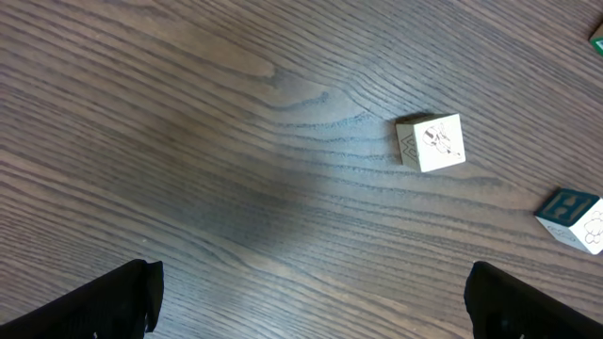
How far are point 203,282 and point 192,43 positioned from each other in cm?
16.4

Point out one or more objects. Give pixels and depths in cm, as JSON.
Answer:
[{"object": "loose cream cube", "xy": [431, 142], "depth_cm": 18.8}]

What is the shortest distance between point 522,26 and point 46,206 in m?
0.35

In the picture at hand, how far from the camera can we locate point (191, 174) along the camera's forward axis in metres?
0.21

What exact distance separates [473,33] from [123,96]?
0.24 metres

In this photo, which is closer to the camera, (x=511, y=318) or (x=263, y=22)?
(x=511, y=318)

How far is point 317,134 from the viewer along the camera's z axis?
211 mm

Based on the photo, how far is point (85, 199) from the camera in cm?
20.3

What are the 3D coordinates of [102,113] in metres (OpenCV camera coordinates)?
(-0.129, -0.037, 0.196)

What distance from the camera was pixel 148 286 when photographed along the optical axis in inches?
3.77

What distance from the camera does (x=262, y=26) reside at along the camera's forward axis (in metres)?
0.20

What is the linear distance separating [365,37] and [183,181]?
156mm

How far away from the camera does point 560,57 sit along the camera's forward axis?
0.22 metres

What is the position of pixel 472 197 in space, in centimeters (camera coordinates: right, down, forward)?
(12.8, 2.0, 22.9)

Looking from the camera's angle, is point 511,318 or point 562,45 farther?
point 562,45

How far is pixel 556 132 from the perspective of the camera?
22.8 cm

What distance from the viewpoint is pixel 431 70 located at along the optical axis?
212 mm

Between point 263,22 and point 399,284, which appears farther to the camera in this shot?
point 399,284
